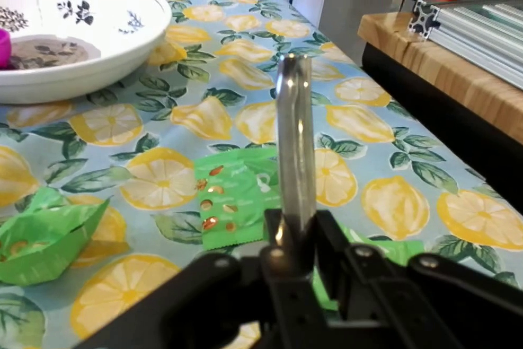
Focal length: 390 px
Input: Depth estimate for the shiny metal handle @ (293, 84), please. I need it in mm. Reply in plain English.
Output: 160 millimetres or so.
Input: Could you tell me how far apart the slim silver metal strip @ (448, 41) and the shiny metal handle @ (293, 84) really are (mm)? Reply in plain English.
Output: 431 millimetres or so.
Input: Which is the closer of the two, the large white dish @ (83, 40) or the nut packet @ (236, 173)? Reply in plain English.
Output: The nearer one is the nut packet.
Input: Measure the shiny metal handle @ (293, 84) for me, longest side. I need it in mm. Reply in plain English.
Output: Best guess, 80 millimetres.
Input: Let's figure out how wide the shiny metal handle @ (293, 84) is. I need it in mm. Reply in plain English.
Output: That'd be about 15 millimetres.
